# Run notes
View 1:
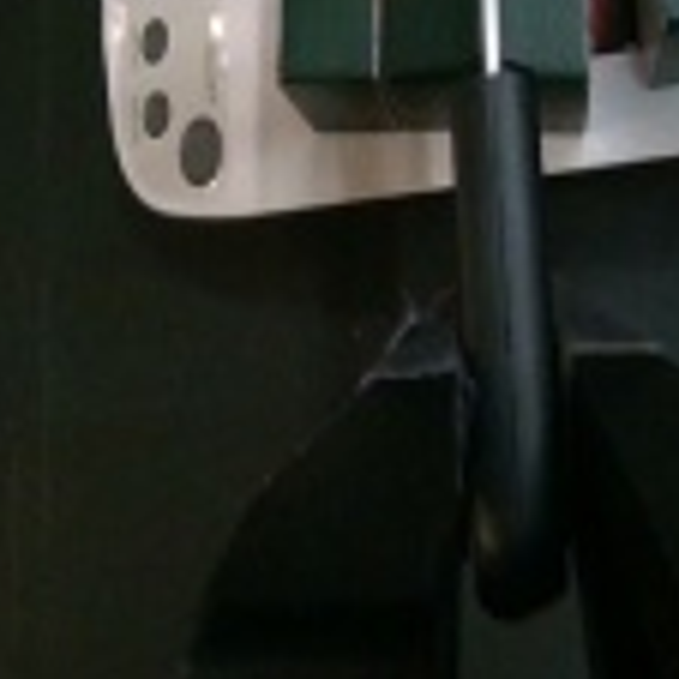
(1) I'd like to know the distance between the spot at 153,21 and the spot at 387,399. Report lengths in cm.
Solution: 17.0 cm
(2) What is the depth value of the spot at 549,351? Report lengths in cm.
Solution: 11.5 cm
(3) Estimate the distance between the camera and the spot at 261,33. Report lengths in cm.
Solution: 24.1 cm
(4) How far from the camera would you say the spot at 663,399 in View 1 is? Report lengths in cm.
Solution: 10.0 cm
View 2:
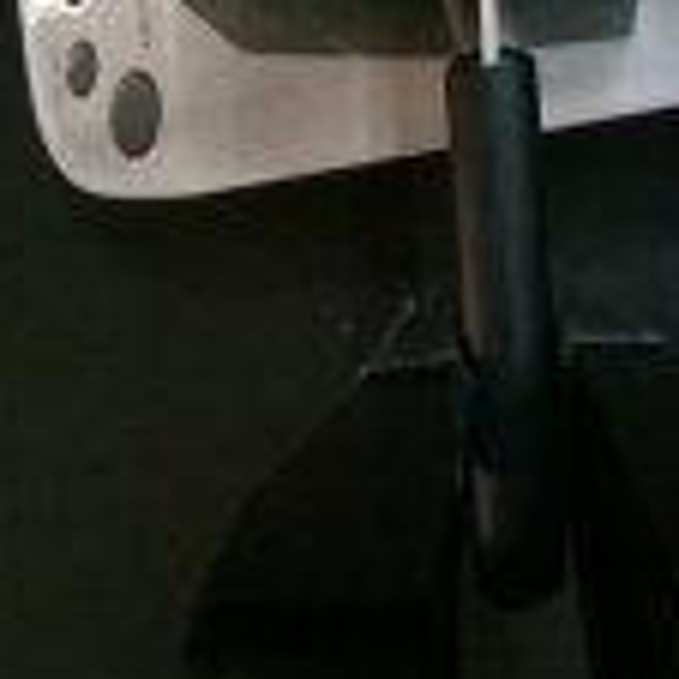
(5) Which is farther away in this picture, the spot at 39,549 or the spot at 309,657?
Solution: the spot at 39,549
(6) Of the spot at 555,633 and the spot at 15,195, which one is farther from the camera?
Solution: the spot at 15,195
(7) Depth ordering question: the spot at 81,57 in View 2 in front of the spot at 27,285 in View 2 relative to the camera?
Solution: yes
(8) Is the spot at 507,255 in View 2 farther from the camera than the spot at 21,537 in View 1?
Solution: no
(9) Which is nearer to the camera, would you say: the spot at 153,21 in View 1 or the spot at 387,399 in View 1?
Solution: the spot at 387,399 in View 1
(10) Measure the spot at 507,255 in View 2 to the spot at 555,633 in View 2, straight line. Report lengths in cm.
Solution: 10.0 cm
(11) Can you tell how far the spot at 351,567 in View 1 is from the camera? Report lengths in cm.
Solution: 8.1 cm
